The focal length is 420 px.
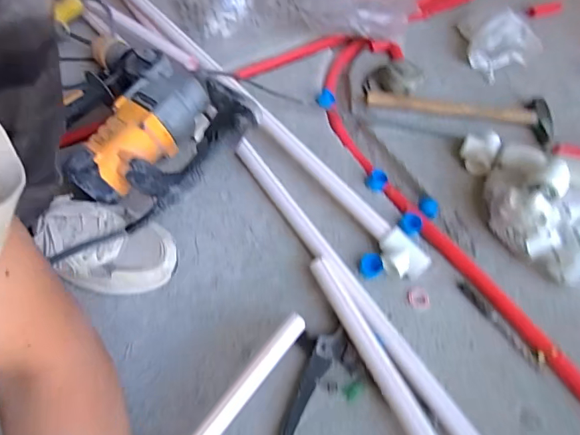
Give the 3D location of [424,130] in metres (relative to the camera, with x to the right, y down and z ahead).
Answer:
(0.226, -0.146, 0.719)

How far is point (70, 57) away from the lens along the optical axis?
30.01 inches

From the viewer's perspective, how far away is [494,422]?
1.576 feet

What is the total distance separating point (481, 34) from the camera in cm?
80.8

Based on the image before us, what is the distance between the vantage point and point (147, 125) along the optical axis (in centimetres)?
56.7

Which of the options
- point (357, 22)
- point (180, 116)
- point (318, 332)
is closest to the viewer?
point (318, 332)

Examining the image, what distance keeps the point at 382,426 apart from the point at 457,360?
127 mm

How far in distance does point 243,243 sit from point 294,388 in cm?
20.5

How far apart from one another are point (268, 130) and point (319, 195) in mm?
130

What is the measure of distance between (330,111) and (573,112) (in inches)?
17.60

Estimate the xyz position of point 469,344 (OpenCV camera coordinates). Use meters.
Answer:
(0.222, 0.158, 0.532)

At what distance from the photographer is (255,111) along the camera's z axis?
22.30 inches

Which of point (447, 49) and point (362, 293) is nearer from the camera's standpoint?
point (362, 293)

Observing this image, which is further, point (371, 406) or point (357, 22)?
point (357, 22)

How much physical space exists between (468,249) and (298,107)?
35.2 centimetres

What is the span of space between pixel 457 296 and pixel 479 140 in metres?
0.26

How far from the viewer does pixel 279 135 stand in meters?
0.64

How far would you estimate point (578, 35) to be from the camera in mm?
868

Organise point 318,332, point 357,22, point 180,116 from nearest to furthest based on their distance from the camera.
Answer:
point 318,332, point 180,116, point 357,22

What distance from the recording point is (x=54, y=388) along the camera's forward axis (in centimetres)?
28.5

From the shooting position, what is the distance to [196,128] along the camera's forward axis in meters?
0.66

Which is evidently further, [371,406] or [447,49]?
[447,49]

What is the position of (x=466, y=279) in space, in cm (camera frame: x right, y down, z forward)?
(23.5, 8.3, 57.0)
